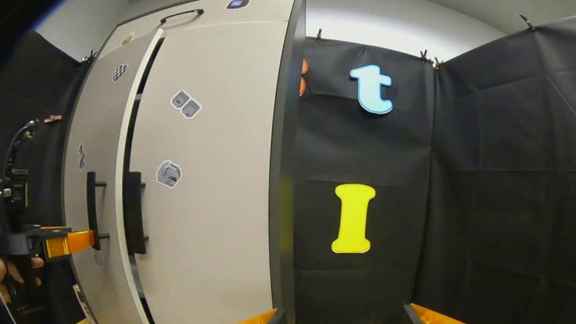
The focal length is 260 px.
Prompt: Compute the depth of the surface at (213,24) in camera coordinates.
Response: 40.5 centimetres

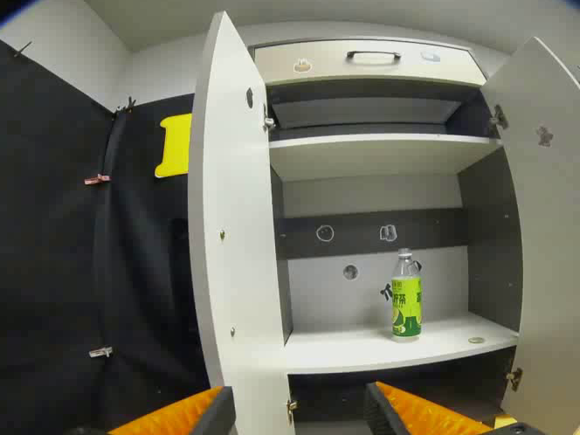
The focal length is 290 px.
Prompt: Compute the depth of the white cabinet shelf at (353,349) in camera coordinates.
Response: 48.7 centimetres

